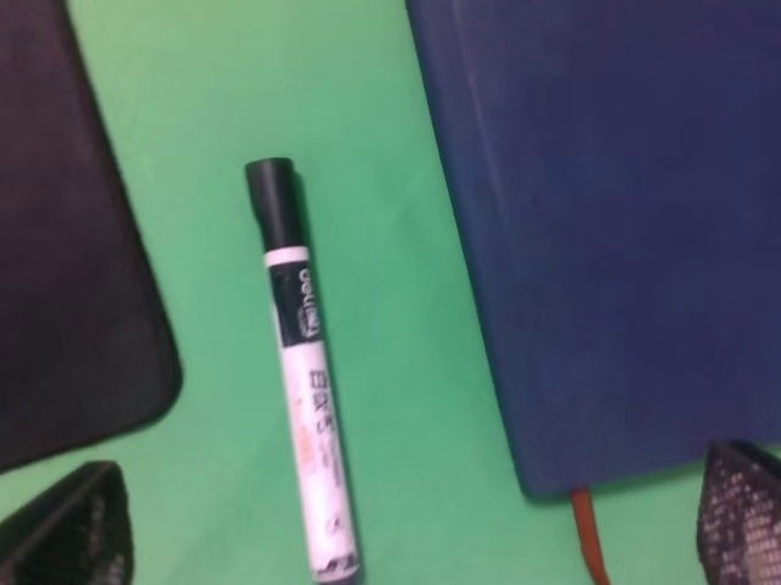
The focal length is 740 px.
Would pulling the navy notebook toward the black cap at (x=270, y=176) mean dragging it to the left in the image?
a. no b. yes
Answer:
b
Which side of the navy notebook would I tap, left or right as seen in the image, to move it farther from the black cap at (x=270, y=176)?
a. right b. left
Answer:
b
